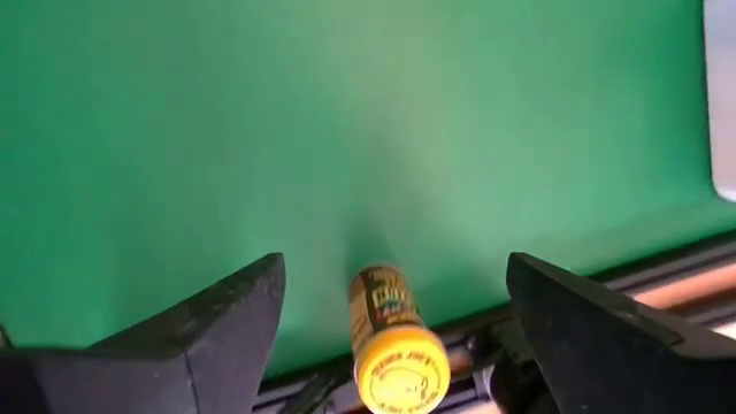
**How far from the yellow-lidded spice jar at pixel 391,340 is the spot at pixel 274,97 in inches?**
Straight-line distance, the spot at pixel 274,97 to the yellow-lidded spice jar at pixel 391,340: 7 in.

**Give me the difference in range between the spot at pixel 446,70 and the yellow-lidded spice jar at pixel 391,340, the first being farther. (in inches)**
The distance from the camera to the spot at pixel 446,70 minus the distance to the yellow-lidded spice jar at pixel 391,340 comes out to 3 in.

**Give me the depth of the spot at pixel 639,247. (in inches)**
The camera is separated from the spot at pixel 639,247 by 12 in.

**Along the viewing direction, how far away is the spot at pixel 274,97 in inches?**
Measured from the camera, the spot at pixel 274,97 is 11 in away.

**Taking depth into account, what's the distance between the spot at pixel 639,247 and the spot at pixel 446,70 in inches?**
Straight-line distance, the spot at pixel 639,247 to the spot at pixel 446,70: 9 in.

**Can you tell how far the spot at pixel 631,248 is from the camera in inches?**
Looking through the camera, the spot at pixel 631,248 is about 12 in away.

